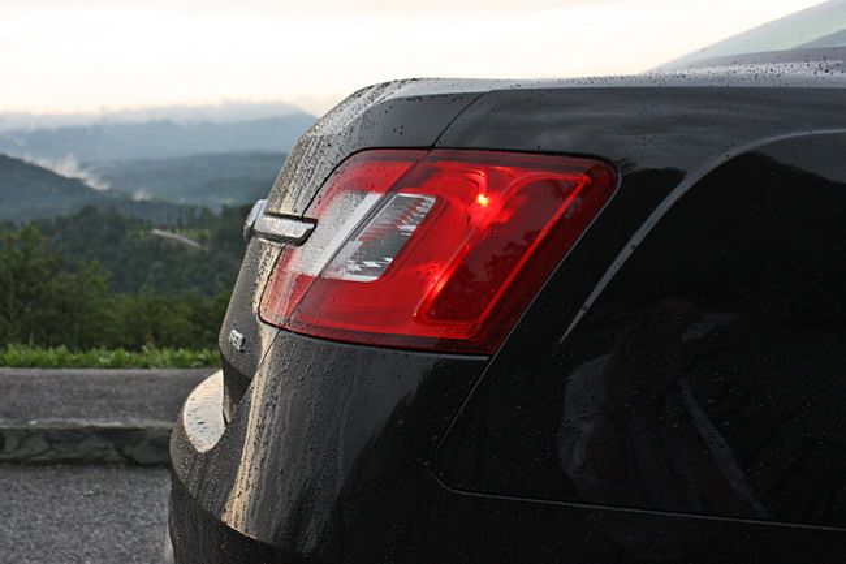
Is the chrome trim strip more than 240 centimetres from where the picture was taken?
no

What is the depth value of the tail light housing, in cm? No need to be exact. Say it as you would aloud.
one hundred fifty-six centimetres

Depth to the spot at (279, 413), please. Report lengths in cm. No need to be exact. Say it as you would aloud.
one hundred fifty-six centimetres

